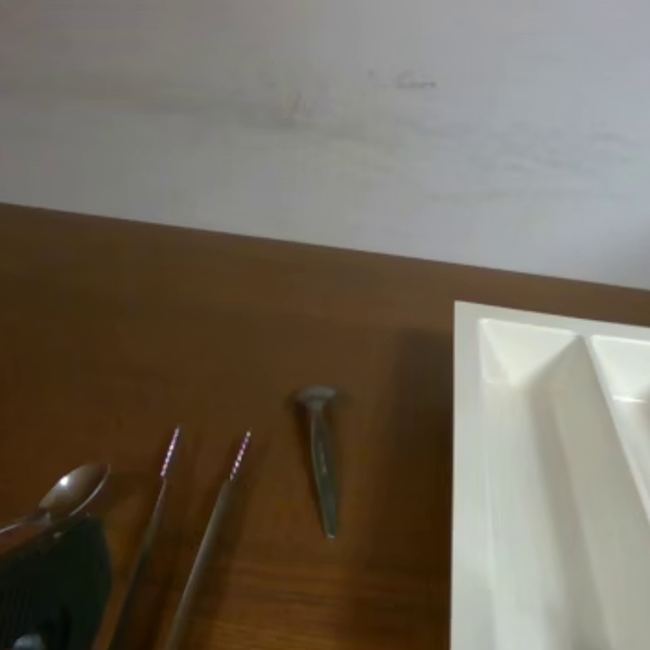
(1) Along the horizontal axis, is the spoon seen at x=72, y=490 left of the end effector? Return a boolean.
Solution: true
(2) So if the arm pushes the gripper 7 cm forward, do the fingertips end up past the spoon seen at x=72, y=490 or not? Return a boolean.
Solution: false
